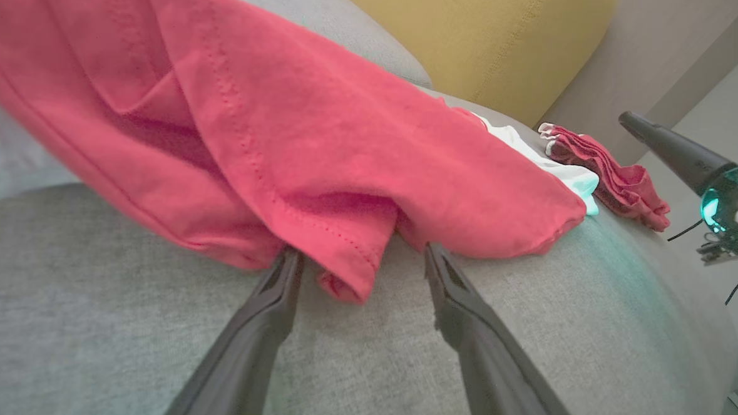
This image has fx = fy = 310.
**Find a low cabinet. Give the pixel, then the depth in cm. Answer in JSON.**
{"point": null, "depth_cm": null}

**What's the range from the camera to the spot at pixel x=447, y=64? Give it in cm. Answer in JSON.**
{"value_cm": 71.3}

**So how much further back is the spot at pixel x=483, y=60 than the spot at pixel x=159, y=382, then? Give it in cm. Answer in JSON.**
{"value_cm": 59.3}

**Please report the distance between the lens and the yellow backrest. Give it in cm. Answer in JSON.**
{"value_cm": 65.3}

